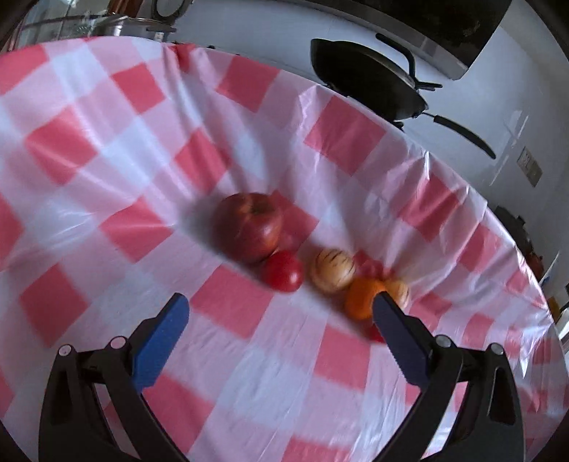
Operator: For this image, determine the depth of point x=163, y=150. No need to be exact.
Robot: ~18 centimetres
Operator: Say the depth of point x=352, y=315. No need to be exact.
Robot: ~20 centimetres
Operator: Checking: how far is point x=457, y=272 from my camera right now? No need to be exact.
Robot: ~20 centimetres
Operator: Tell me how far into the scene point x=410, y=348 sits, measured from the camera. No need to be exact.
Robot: ~7 centimetres
